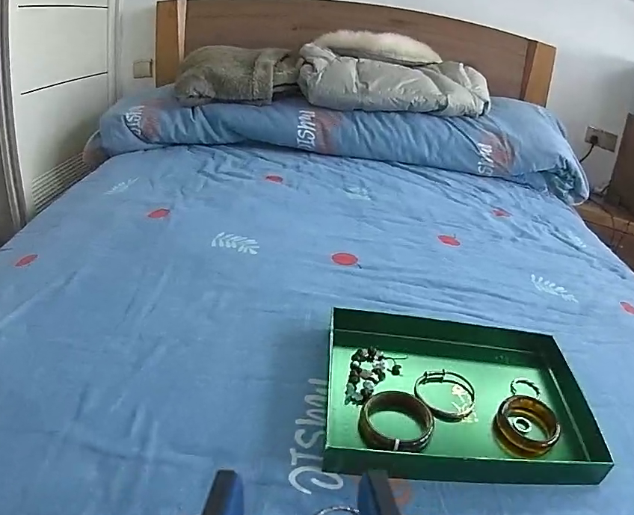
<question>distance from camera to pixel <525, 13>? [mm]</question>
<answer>roughly 1564 mm</answer>
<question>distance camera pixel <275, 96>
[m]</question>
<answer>roughly 1.341 m</answer>
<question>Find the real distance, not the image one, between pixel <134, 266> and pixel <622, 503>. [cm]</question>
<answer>roughly 72.1 cm</answer>
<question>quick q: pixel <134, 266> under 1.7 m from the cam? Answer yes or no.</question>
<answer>yes</answer>
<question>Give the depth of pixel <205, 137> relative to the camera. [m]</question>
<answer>roughly 1.321 m</answer>
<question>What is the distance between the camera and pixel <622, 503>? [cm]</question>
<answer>roughly 34.3 cm</answer>
